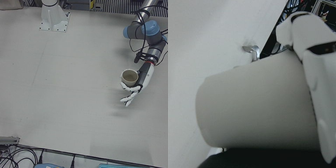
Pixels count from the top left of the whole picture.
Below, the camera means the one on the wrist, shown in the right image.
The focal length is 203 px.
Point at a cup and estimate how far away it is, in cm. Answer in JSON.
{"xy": [255, 112], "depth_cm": 11.1}
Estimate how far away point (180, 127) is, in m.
0.307
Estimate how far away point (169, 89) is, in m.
0.246
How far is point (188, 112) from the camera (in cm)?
31.1
